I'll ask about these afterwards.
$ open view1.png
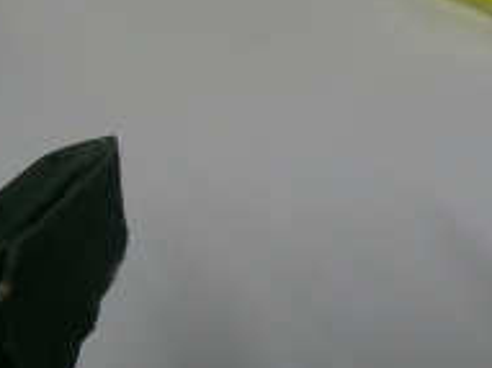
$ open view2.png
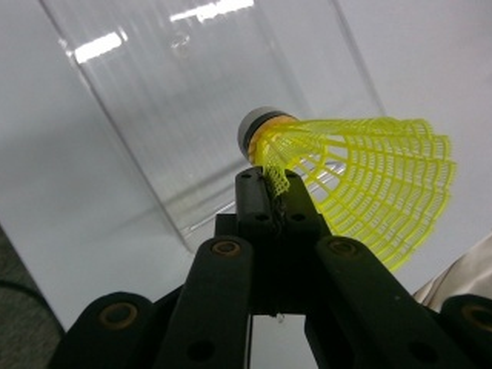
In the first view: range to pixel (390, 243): 174 mm
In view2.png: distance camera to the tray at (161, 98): 244 mm
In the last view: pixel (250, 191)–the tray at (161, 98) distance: 167 mm
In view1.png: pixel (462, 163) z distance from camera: 193 mm
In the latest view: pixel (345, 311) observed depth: 61 mm
